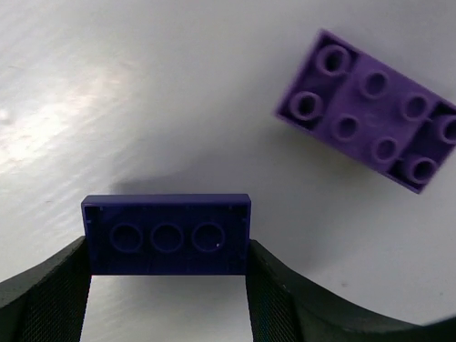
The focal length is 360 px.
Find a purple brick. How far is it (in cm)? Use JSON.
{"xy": [345, 99], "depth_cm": 12.0}
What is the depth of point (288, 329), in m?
0.086
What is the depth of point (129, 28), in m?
0.134
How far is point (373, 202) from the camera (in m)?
0.149
